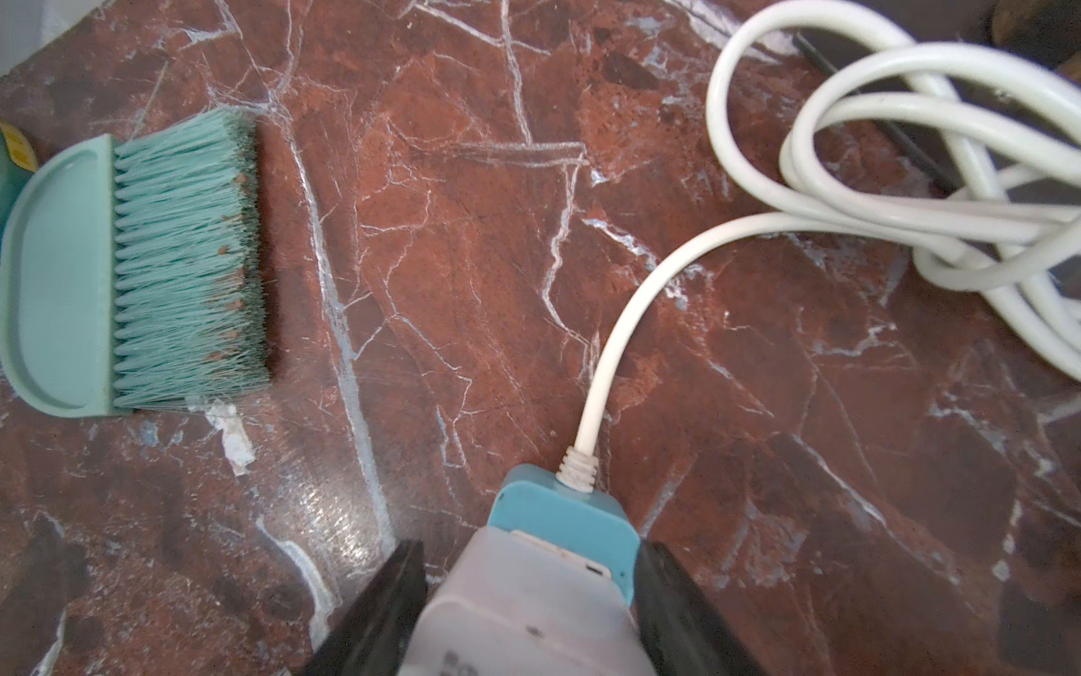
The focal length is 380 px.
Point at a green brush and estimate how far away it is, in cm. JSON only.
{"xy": [133, 315], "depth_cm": 16.2}
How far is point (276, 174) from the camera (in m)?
0.177
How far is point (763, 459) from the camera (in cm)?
14.7
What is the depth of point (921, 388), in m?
0.148
